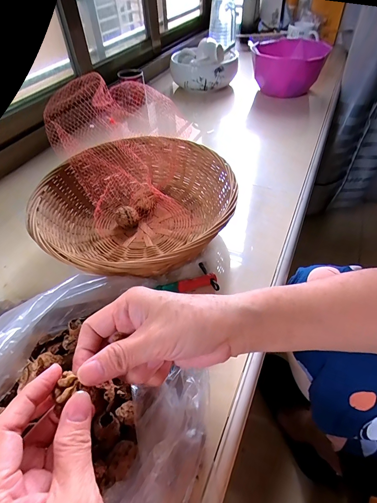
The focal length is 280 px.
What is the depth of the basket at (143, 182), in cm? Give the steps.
Endpoints: (26, 207), (236, 206)
Actual size ≈ 28.9 cm
Apparent size = √((236 - 26)² + (207 - 206)²) = 210 px
Depth = focal length × actual size / apparent size = 280 × 28.9 / 210 = 38.5 cm
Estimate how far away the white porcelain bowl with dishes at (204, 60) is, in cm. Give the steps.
Endpoints: (169, 64), (238, 64)
Actual size ≈ 20.1 cm
Apparent size = 238 - 169 = 69 px
Depth = focal length × actual size / apparent size = 280 × 20.1 / 69 = 81.6 cm
